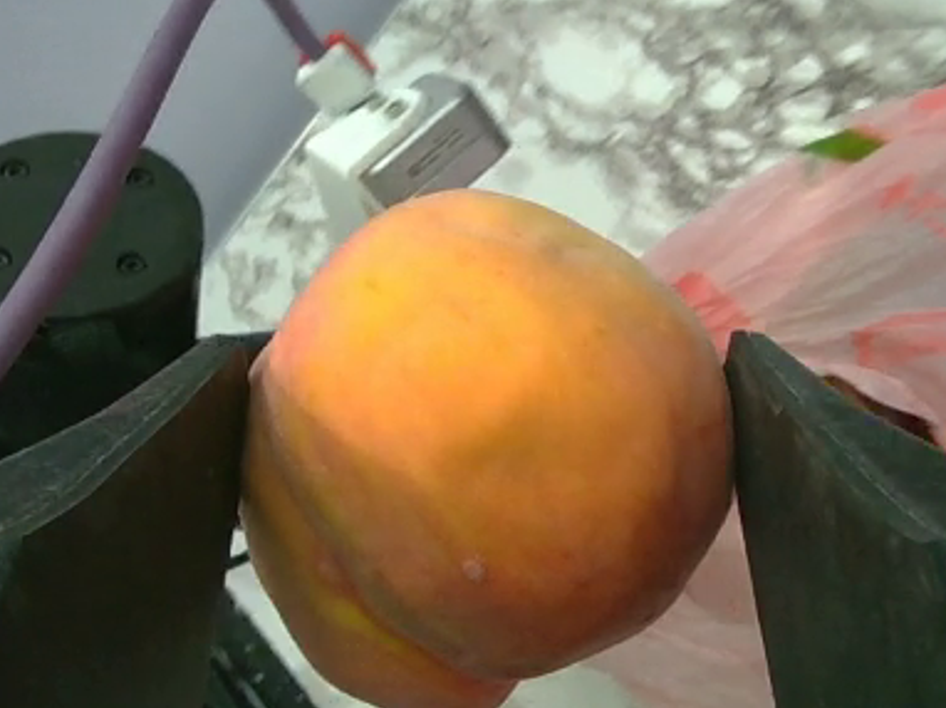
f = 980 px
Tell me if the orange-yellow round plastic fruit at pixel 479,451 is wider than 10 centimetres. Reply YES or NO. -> NO
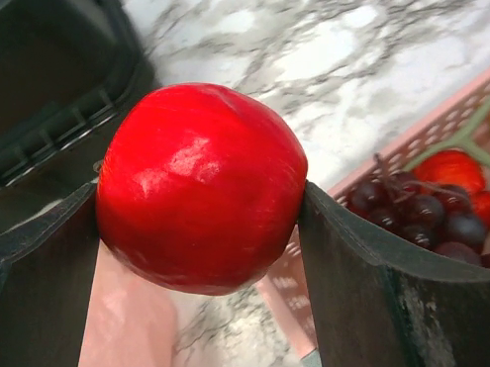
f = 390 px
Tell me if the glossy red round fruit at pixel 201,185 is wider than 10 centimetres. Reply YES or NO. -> NO
